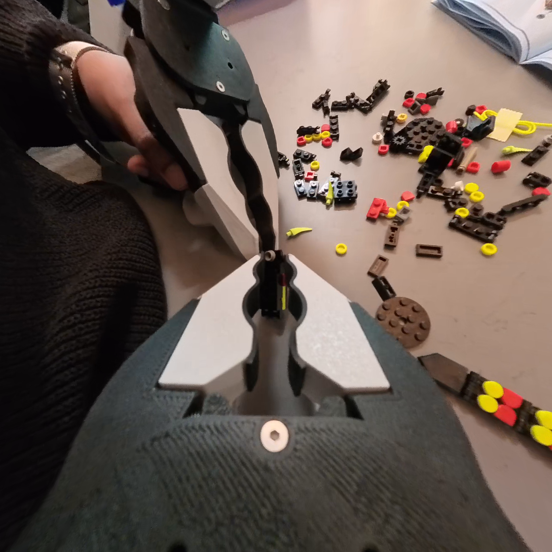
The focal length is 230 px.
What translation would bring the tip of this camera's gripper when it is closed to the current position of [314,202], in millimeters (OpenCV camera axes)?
(33, -48, 42)

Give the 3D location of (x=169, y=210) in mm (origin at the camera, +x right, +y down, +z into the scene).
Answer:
(-101, -63, 220)

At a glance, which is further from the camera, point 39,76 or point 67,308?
point 39,76

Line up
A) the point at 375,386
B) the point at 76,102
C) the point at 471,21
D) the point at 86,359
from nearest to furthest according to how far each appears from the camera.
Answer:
the point at 375,386, the point at 86,359, the point at 76,102, the point at 471,21

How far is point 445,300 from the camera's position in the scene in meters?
0.151

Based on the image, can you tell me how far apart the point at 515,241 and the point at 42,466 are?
295 mm

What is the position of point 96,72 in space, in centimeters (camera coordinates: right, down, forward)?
(-13.2, -14.9, 16.9)

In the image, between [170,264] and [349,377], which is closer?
[349,377]

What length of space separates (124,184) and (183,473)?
28.5 centimetres

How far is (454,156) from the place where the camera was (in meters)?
0.181

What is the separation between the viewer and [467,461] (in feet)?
0.163

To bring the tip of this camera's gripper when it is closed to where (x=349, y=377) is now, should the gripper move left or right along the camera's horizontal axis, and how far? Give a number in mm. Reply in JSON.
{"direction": "right", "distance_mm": 21}

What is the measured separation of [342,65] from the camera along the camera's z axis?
0.815ft

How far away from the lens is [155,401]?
0.196 ft

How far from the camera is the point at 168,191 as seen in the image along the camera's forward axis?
0.229m

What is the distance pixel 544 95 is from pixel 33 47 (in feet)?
1.346

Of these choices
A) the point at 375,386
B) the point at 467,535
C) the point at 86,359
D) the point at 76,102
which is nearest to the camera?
the point at 467,535

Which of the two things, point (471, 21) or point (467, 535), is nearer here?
point (467, 535)

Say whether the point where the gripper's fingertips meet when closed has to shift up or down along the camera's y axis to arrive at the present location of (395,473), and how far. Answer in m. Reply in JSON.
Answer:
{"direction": "down", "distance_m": 0.053}

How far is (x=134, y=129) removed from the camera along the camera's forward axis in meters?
0.149

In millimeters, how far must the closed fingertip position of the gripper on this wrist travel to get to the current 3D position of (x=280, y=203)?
67

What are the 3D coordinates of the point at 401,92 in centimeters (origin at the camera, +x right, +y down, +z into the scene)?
(12.0, -17.5, 22.1)

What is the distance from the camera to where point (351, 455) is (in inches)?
1.85

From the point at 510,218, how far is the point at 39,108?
0.386m

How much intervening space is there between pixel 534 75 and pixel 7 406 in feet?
1.406

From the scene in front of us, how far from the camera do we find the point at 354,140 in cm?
21.1

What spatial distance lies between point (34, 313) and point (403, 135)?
0.288 m
